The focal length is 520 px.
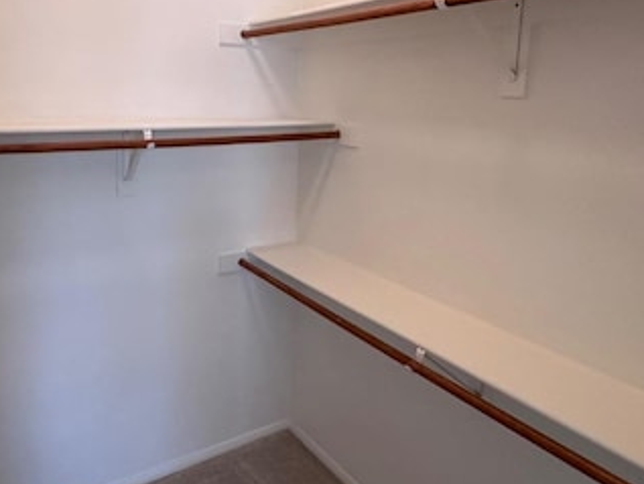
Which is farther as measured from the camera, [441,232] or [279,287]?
[279,287]

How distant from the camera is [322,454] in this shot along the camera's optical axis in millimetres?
2247

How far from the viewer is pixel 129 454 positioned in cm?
196

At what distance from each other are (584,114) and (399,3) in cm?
51

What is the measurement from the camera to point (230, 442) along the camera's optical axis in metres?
2.24

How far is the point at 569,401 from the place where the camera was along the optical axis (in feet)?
3.88

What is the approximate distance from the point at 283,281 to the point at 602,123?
114 centimetres

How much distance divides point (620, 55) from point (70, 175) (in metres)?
1.51

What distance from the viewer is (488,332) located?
4.85 feet

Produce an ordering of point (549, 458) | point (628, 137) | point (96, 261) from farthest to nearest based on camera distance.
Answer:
point (96, 261)
point (549, 458)
point (628, 137)

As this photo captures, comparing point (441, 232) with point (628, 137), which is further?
point (441, 232)

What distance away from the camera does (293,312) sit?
2.27 meters

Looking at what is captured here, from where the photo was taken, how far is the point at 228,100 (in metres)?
1.85

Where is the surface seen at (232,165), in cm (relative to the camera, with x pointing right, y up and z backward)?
(-35, 30, -191)

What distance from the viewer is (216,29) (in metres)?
1.75

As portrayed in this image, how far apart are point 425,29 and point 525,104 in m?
0.39

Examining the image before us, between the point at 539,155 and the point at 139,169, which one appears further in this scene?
the point at 139,169

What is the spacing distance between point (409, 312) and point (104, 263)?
101 cm

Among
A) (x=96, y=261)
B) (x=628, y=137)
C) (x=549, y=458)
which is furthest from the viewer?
(x=96, y=261)

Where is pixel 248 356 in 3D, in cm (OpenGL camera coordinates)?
(-32, -46, -220)

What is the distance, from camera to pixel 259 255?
1.97 m

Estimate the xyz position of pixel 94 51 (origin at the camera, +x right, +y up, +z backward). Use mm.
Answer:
(-739, 615, -1528)

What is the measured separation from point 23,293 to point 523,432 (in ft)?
4.72
